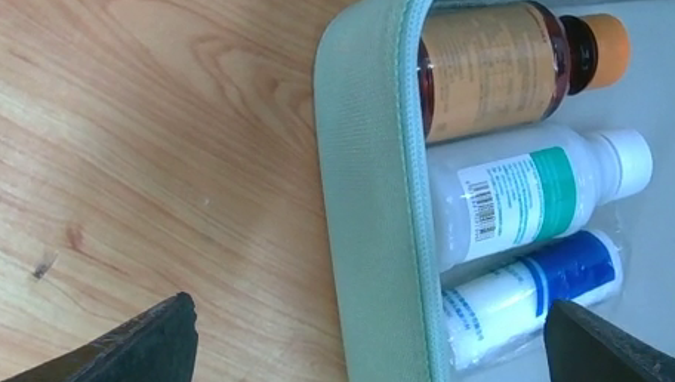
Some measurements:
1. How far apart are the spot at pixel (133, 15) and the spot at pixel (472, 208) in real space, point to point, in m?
0.131 meters
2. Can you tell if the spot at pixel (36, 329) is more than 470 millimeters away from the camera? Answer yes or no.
No
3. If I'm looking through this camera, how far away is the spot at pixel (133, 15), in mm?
225 millimeters
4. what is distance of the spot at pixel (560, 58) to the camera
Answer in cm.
22.0 centimeters
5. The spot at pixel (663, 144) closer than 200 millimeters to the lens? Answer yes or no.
No
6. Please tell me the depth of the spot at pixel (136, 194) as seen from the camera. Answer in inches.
9.0 inches
